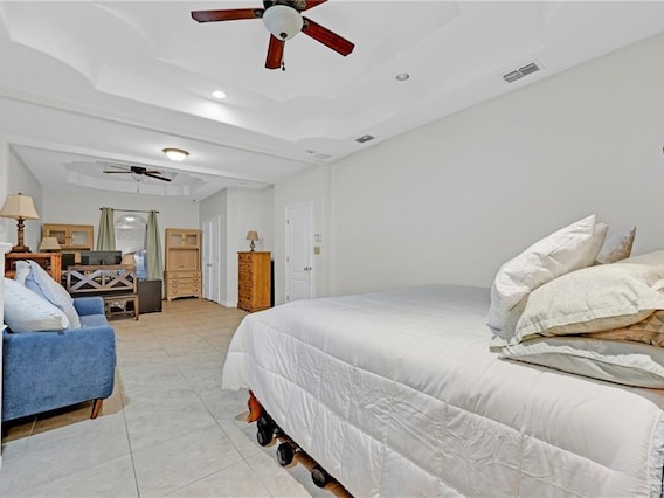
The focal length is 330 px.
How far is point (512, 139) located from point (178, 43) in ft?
9.42

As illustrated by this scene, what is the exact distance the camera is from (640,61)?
85.0 inches

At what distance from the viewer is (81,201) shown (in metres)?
7.32

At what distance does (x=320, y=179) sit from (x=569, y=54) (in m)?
3.30

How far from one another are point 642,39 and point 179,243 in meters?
8.52

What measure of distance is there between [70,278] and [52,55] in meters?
4.03

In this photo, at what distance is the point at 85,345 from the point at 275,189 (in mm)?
4373

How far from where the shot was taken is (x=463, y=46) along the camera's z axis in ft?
8.32

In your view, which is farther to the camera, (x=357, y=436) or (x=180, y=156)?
(x=180, y=156)

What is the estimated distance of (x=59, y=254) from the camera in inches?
159

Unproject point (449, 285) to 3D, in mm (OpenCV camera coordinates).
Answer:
(1107, 345, 3085)

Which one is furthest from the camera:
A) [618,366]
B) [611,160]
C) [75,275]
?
[75,275]

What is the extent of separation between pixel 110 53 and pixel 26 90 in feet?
2.91

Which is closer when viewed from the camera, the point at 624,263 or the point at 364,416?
the point at 624,263

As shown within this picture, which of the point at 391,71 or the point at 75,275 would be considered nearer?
the point at 391,71

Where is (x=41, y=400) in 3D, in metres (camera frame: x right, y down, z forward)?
(-1.78, 0.93, 2.09)

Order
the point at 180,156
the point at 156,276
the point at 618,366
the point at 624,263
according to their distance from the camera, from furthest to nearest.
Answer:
the point at 156,276
the point at 180,156
the point at 624,263
the point at 618,366

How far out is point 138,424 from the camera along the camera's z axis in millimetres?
2207

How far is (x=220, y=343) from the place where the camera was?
13.5 ft

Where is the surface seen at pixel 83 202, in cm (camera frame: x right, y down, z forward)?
(-535, -100, 734)

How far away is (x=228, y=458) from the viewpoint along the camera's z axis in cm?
182

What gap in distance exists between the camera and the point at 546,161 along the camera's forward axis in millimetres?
2615

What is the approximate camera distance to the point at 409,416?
1.11 meters
